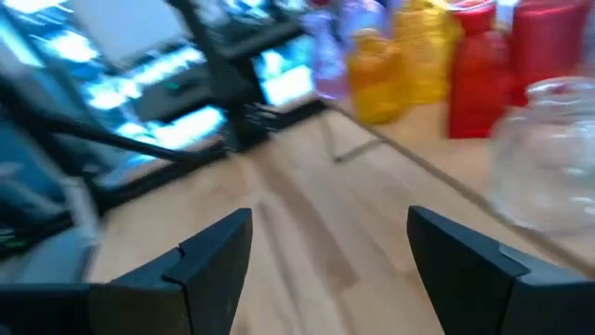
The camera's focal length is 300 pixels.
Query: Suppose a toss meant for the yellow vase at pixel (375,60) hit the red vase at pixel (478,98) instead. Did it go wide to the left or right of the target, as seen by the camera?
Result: Right
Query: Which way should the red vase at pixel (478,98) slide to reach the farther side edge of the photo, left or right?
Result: Left
